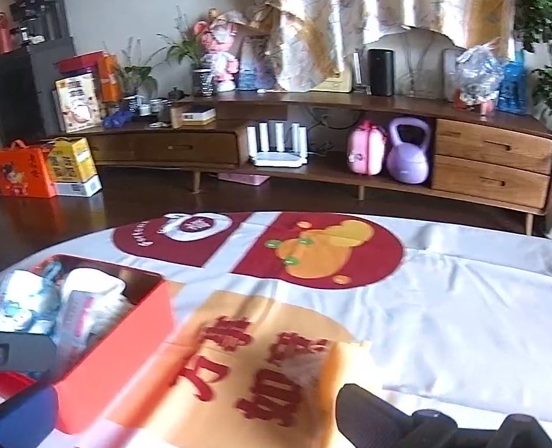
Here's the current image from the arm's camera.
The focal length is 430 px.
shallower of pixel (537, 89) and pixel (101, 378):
pixel (101, 378)
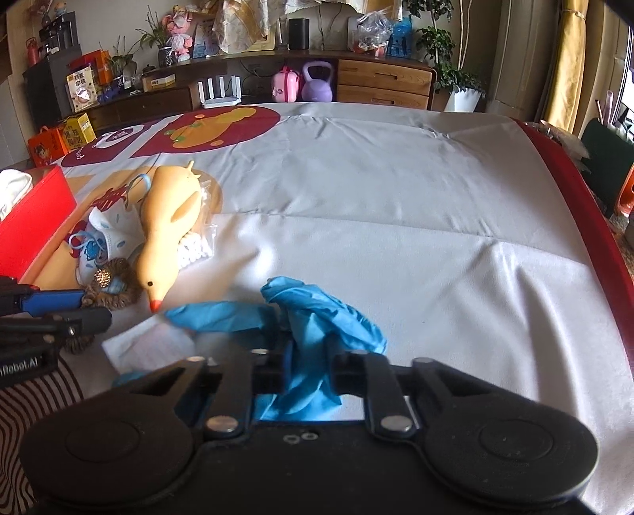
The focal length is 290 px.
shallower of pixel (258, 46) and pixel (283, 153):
pixel (283, 153)
